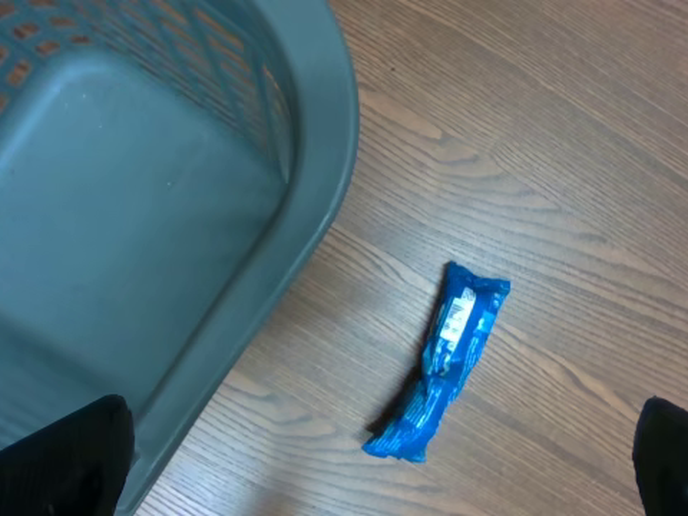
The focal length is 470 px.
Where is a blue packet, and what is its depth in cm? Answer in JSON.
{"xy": [475, 294], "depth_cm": 41.5}
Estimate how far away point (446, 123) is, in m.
0.431
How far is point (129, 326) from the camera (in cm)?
40.3
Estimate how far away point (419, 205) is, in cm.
43.1
